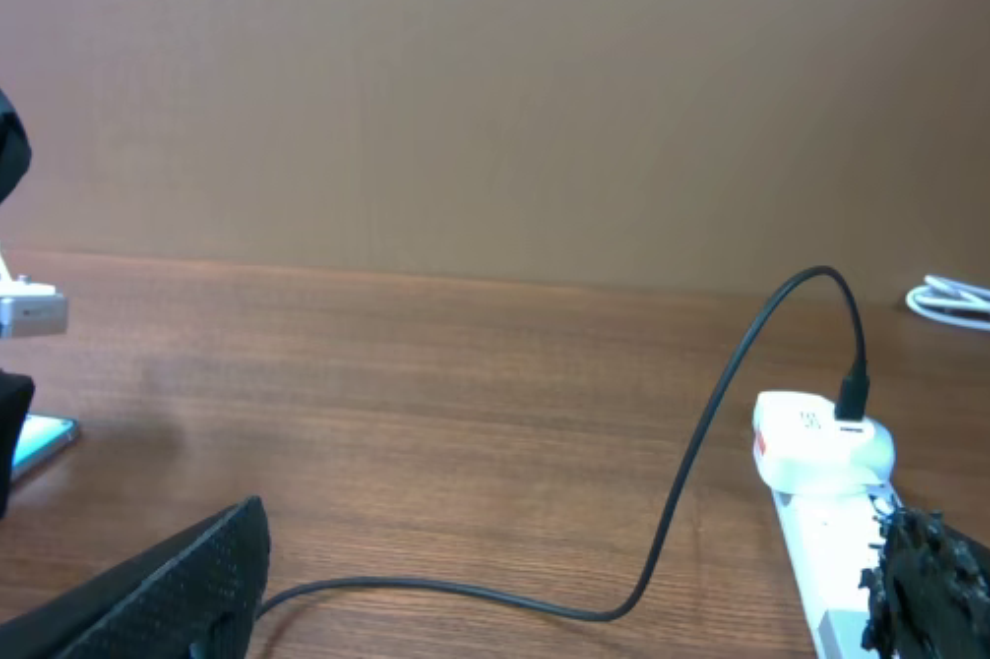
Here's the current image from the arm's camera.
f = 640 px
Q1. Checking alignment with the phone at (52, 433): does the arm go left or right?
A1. left

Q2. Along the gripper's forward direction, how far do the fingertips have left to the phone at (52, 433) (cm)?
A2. 23.6

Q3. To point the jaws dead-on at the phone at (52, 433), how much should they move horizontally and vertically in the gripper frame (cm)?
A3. 31.5 to the left / 15.6 down

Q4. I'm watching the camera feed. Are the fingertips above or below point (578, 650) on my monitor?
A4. above

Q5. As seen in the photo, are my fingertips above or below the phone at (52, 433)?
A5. below

